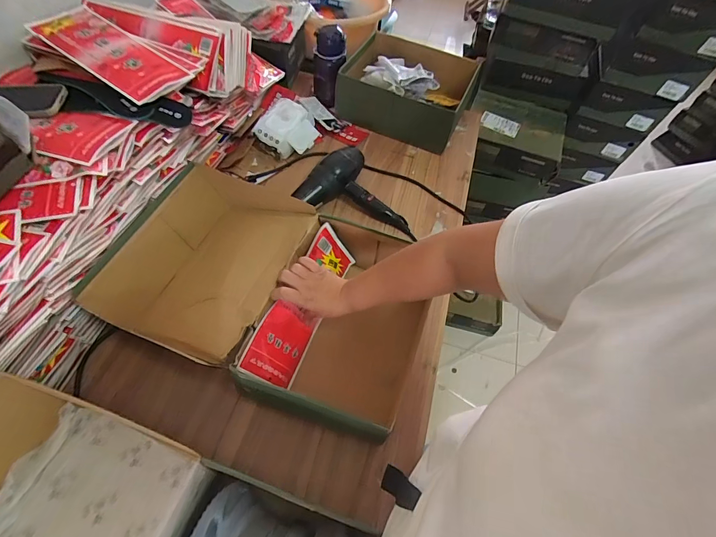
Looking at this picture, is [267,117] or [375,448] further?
[267,117]

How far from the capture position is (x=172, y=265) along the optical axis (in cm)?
70.5

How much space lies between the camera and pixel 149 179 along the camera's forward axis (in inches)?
26.03

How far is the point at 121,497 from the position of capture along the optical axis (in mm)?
433

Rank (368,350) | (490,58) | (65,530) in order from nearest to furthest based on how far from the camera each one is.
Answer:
(65,530) → (368,350) → (490,58)

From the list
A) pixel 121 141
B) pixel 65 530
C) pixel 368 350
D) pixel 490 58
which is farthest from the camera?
pixel 490 58

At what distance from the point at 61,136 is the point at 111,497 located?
1.743ft

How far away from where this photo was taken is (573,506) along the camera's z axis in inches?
6.88

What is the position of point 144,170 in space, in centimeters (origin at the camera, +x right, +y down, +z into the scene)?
(-38.0, -17.4, 64.1)

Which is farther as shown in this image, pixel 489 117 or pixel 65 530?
pixel 489 117

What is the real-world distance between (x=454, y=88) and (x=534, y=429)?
117.8cm

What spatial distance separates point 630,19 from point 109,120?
4.625 ft

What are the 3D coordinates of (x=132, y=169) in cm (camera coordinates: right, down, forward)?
(-38.6, -17.0, 61.8)

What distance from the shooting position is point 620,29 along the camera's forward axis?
1104 mm

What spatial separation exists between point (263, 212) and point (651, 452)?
2.288ft

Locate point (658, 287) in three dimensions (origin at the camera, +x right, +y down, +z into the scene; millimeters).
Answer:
(156, 10, 187)

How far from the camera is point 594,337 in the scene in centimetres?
20.2

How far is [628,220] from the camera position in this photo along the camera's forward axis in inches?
8.34

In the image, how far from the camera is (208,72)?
2.451 feet

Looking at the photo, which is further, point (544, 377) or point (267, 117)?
point (267, 117)

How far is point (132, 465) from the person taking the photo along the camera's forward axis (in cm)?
45.5

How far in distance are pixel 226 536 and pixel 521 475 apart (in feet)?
1.31

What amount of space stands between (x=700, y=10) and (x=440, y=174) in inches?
33.22
